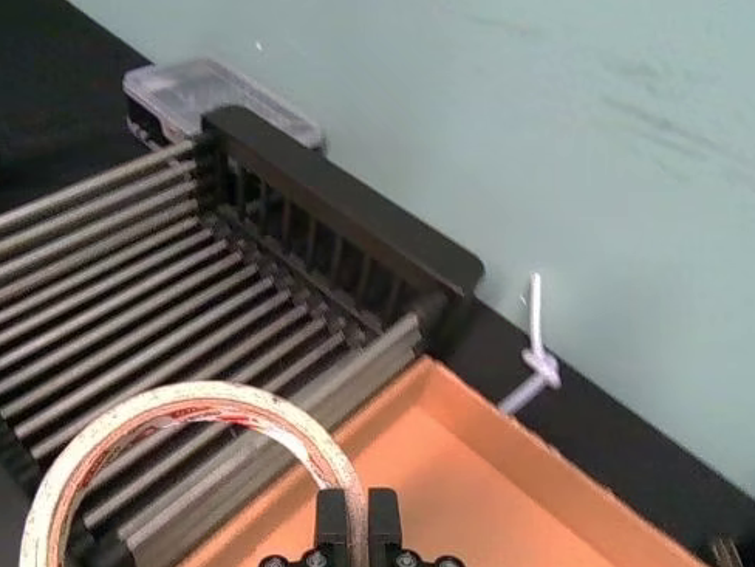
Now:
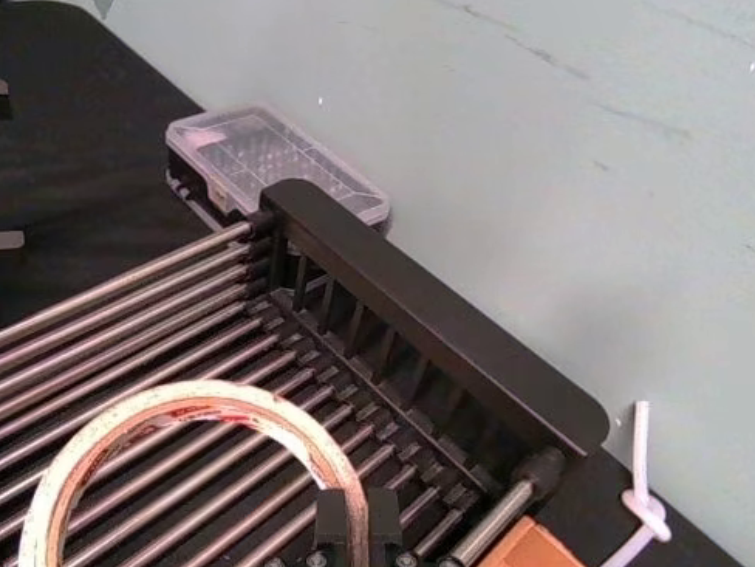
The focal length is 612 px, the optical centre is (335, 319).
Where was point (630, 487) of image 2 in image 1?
[528, 346]
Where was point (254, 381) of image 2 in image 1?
[206, 277]
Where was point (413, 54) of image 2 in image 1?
out of view
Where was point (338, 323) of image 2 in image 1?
[276, 226]
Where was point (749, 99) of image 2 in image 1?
out of view
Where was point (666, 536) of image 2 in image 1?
[557, 385]
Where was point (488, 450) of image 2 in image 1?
[394, 307]
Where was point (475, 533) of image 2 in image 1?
[369, 348]
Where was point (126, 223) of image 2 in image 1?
[93, 163]
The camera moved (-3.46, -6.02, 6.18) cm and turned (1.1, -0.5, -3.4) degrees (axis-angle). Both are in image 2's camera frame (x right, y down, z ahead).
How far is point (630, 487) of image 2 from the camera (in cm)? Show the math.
Same point in image 1: (528, 346)
Lens distortion: small
Corrected for the turn = (528, 346) rotated by (-1.1, 0.5, 3.4) degrees = (532, 369)
Shift in y = 369 − 487 = -118 px
Pixels from centre = 369 − 319 = 50 px
Depth = (focal length × move down − pixels from centre × move ahead) ÷ shift = (612 × (-6.02) − 50 × 6.18) ÷ (-118) = (-3684.24 − 309) ÷ (-118) = -3993.24 ÷ (-118) = 33.8 cm
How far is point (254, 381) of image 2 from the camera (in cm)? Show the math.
Same point in image 1: (206, 277)
Lens distortion: small
Corrected for the turn = (206, 277) rotated by (-1.1, 0.5, 3.4) degrees = (214, 281)
Shift in y = 281 − 381 = -100 px
Pixels from centre = 281 − 319 = -38 px
Depth = (focal length × move down − pixels from centre × move ahead) ÷ shift = (612 × (-6.02) − (-38) × 6.18) ÷ (-100) = (-3684.24 − (-234.84)) ÷ (-100) = -3449.4 ÷ (-100) = 34.5 cm
